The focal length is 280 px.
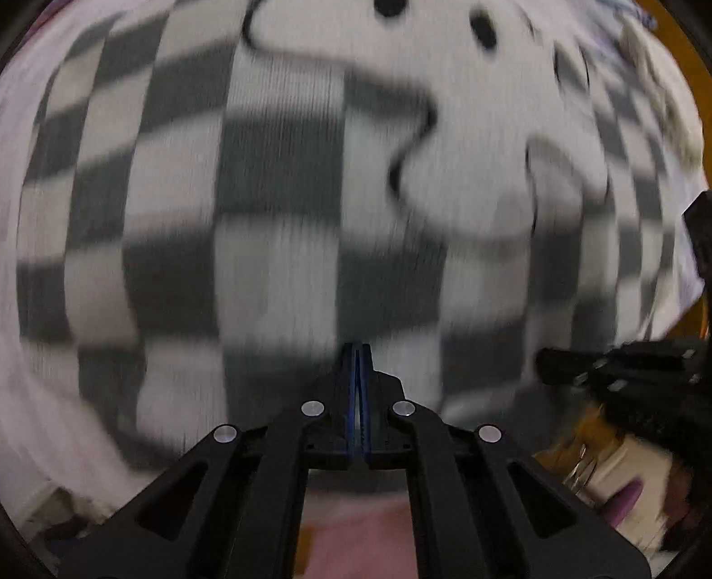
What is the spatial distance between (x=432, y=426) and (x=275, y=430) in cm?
4.4

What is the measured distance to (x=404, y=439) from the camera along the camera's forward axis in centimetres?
7.0

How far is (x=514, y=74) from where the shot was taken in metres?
0.105

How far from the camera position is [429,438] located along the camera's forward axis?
0.066 m

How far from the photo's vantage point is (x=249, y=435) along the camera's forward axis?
0.070 m

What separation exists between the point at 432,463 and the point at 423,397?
7.0cm

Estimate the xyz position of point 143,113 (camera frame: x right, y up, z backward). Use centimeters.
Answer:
(-10.3, 8.5, -8.4)

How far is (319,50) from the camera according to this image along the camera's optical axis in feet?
0.301

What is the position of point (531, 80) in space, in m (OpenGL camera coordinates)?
(0.107, 0.125, -0.107)

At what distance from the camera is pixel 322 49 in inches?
3.62

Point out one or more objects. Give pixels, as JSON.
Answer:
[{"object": "grey-and-white checkered knit garment", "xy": [281, 185]}, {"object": "pale bed sheet", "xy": [11, 131]}]

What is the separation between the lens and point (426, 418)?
7.4 centimetres

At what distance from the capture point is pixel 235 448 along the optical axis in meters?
0.062
